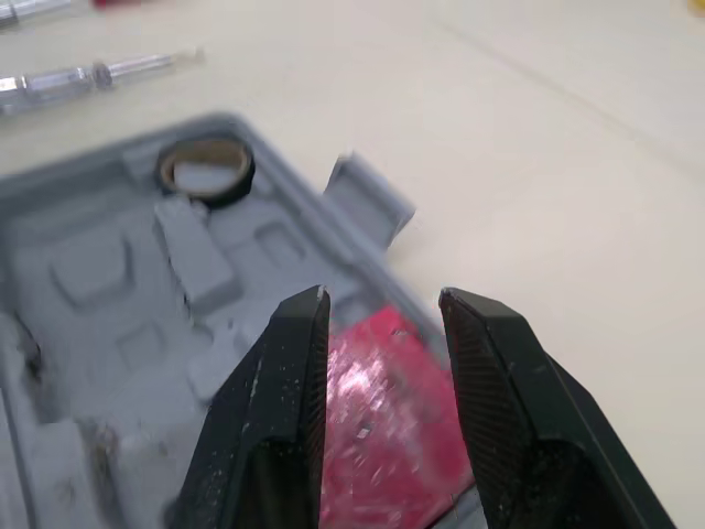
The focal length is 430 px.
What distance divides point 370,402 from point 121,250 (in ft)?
0.377

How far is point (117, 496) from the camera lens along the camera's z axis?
11.1 cm

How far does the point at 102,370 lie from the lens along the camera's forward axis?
0.137 m

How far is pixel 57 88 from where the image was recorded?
24.9cm

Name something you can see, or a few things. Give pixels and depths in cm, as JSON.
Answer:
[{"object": "tape measure", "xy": [379, 424], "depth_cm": 11.5}]

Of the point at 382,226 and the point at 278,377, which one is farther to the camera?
the point at 382,226

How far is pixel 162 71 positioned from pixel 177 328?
203mm

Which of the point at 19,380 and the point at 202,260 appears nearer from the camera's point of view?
the point at 19,380

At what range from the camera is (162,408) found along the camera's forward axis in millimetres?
128

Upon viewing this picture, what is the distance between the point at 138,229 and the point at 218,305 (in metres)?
0.056

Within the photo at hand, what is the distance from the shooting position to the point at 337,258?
162mm

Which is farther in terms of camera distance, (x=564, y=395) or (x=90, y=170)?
(x=90, y=170)

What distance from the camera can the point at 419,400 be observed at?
120 mm

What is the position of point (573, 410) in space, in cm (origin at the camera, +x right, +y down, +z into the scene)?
(3.1, 2.0, 6.0)

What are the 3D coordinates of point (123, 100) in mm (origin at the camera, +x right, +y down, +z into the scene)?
(-135, -98, 250)

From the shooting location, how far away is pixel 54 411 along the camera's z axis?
12.5 cm

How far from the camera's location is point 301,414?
0.197 feet

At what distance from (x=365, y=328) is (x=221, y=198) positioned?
0.293ft
